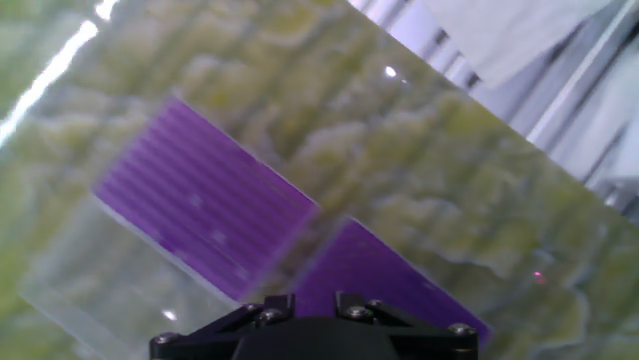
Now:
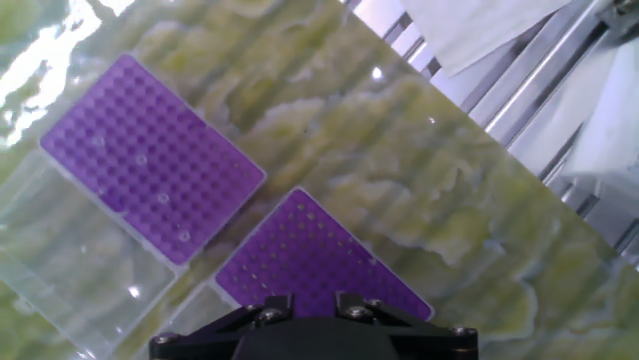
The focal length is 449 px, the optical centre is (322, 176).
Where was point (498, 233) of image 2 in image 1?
[547, 241]
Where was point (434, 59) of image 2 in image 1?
[473, 74]
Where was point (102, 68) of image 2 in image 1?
[146, 110]
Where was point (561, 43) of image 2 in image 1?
[595, 46]
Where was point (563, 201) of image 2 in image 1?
[608, 204]
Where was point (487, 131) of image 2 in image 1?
[530, 140]
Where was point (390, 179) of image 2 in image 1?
[437, 196]
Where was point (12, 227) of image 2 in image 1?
[63, 272]
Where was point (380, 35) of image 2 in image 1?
[417, 54]
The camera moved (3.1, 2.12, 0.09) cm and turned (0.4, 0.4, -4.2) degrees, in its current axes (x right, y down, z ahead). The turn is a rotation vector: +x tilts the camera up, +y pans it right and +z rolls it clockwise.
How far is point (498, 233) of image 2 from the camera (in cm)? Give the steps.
Same point in image 1: (547, 241)
Lens distortion: small
With the camera's turn undone = (547, 241) rotated by (-0.4, -0.4, 4.2) degrees = (538, 260)
Parallax in x = 538 - 498 = 40 px
Pixels from centre = 538 - 322 = 216 px
Depth = (focal length * move right - pixels from centre * move ahead) / parallax = (449 * 3.1 - 216 * 0.09) / 40 = (1391.9 - 19.44) / 40 = 1372.46 / 40 = 34.3 cm
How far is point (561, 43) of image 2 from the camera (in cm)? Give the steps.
Same point in image 1: (595, 46)
Lens distortion: small
With the camera's turn undone = (595, 46) rotated by (-0.4, -0.4, 4.2) degrees = (599, 70)
Parallax in x = 599 - 561 = 38 px
Pixels from centre = 599 - 322 = 277 px
Depth = (focal length * move right - pixels from centre * move ahead) / parallax = (449 * 3.1 - 277 * 0.09) / 38 = (1391.9 - 24.93) / 38 = 1366.97 / 38 = 36.0 cm
